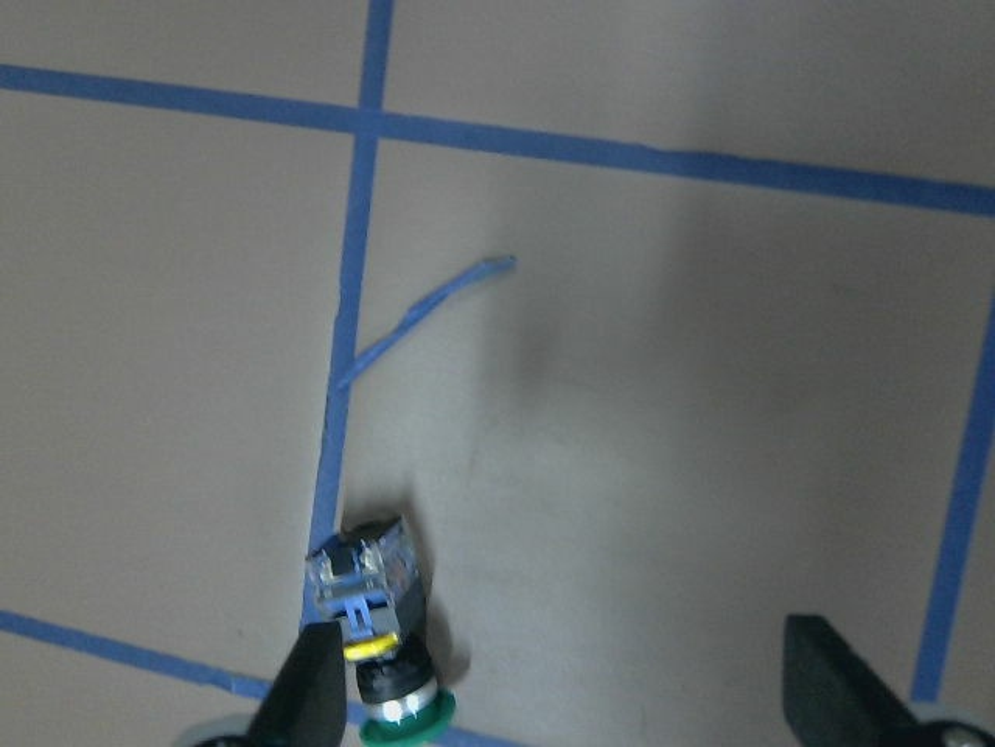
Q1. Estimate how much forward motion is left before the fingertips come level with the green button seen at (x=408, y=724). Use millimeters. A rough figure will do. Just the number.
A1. 99

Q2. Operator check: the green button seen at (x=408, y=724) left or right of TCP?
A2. left

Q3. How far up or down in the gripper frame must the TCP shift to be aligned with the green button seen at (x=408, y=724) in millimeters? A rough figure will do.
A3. 84 down

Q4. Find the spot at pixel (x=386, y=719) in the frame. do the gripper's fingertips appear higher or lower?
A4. higher

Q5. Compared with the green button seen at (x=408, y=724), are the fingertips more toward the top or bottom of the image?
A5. top

